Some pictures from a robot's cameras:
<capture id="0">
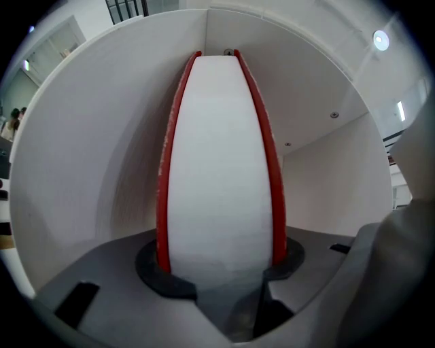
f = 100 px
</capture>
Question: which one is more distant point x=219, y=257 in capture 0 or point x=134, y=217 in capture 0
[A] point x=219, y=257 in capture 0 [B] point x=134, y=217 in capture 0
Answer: [B]

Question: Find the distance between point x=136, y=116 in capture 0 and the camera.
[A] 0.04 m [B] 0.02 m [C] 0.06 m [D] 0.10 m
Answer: [C]

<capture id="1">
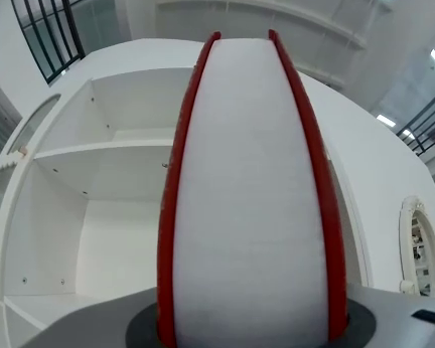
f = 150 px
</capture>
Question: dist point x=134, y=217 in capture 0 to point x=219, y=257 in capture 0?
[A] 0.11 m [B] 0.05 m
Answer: [A]

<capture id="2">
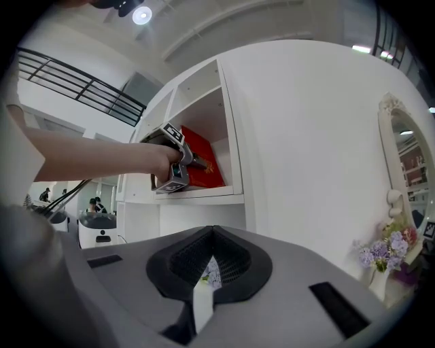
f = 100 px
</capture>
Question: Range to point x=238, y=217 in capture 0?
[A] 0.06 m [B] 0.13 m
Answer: [A]

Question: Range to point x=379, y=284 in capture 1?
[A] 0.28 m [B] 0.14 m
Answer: [A]

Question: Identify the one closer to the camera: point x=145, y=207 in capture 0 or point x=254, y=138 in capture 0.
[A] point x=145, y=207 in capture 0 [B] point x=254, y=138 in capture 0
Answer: [B]

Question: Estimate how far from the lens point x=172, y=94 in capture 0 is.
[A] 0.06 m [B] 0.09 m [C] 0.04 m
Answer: [B]

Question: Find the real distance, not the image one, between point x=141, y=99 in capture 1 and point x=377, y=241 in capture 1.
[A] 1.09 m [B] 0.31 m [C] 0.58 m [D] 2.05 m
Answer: [A]

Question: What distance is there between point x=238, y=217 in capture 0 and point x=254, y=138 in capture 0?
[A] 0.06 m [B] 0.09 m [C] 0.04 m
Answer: [A]

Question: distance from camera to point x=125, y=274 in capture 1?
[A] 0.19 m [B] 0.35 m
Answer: [B]

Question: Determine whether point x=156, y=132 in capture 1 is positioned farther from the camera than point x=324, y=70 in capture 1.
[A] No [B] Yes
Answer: [A]

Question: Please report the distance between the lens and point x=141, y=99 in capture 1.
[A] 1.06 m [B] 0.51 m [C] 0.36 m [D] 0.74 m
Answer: [B]

